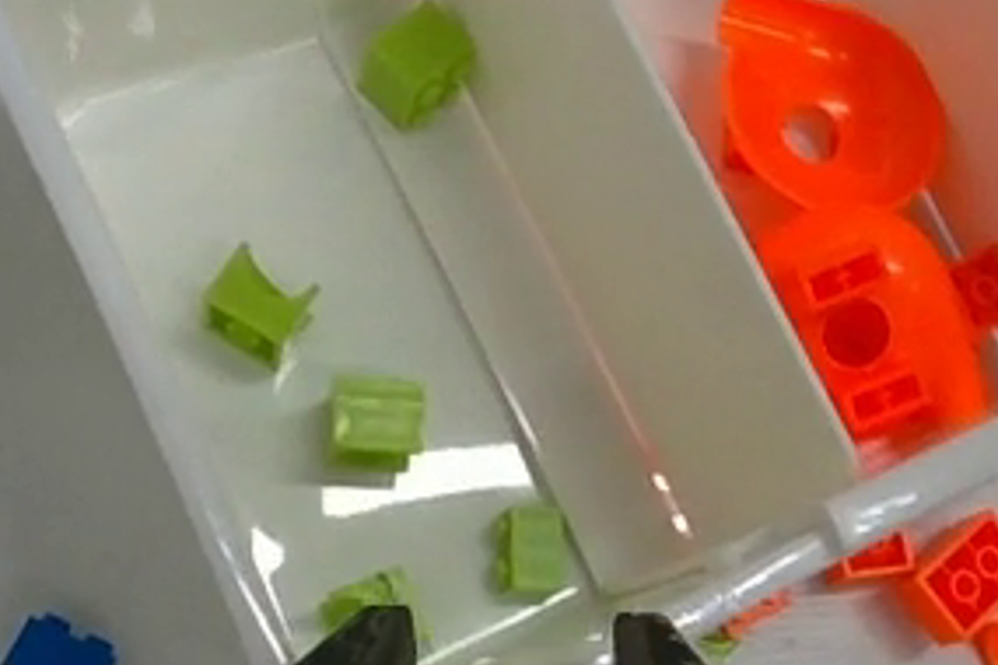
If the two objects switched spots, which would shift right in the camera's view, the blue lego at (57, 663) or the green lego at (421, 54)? The blue lego
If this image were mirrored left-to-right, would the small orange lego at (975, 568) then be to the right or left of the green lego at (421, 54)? Left
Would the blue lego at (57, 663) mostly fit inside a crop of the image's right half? No
